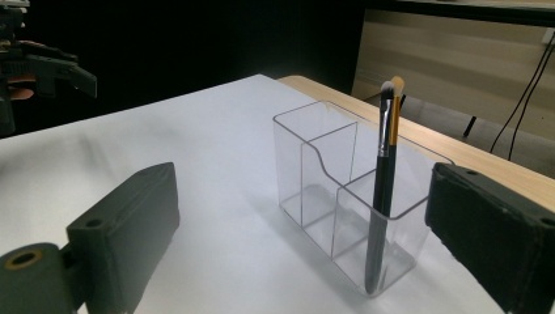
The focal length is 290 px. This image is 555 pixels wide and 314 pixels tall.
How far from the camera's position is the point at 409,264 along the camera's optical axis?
216 millimetres

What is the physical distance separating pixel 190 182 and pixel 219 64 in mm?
943

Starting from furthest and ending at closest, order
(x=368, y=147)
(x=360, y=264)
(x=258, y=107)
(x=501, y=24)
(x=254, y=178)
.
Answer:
1. (x=501, y=24)
2. (x=258, y=107)
3. (x=254, y=178)
4. (x=368, y=147)
5. (x=360, y=264)

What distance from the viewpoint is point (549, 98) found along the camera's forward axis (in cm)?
104.9

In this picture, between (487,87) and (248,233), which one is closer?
(248,233)

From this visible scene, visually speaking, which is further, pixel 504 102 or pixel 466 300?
pixel 504 102

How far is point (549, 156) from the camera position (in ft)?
4.463

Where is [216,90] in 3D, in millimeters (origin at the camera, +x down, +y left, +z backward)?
(-131, 120, -569)

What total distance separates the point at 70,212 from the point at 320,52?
127.8cm

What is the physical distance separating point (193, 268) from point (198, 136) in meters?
0.226

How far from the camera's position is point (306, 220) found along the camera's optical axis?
0.815ft

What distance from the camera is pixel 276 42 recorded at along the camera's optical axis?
1291 mm

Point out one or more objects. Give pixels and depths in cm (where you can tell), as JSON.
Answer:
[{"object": "brush", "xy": [382, 192], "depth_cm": 20.1}, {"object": "clear organizer", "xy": [308, 177]}]

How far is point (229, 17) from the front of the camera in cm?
112.8

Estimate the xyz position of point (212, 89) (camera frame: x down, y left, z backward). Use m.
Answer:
(-0.136, 0.131, -0.580)

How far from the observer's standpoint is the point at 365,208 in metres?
0.172

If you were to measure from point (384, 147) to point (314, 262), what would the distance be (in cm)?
11.1

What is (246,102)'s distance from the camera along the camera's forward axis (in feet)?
1.680
